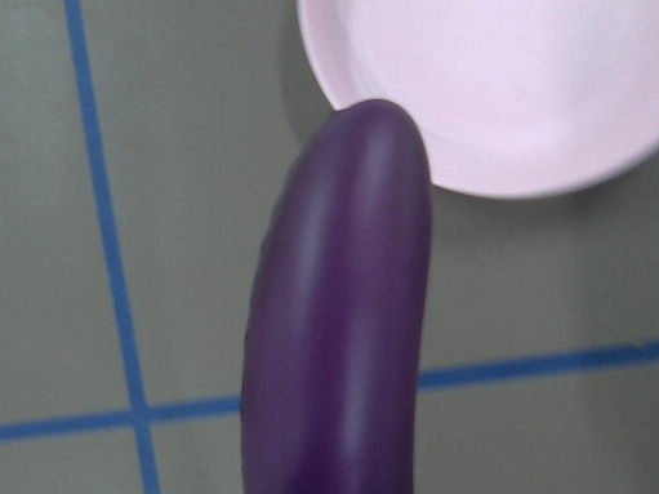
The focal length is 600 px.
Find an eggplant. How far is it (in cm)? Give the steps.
Location: (338, 298)
Edges: (245, 350), (418, 358)
Span in the image = √((418 - 245)² + (358 - 350)²) = 173 px
Real span ≈ 3.3 cm
Depth = focal length × real span / span in the image = 600 × 3.3 / 173 = 11.4 cm
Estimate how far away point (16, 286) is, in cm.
36.5
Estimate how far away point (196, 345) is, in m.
0.343
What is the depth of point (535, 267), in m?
0.306
